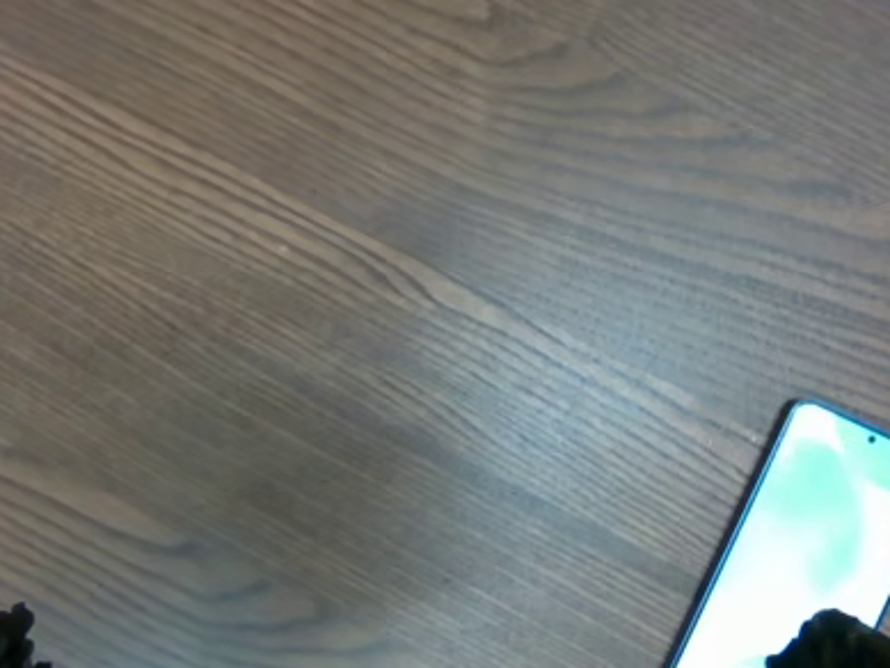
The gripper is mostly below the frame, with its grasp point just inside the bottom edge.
Question: The phone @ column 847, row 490 sideways from the fingers: how far?
Answer: For the phone: 8.1 inches to the right.

Question: What is the distance between the camera and the phone?
Answer: Roughly 13.0 inches from the viewpoint.

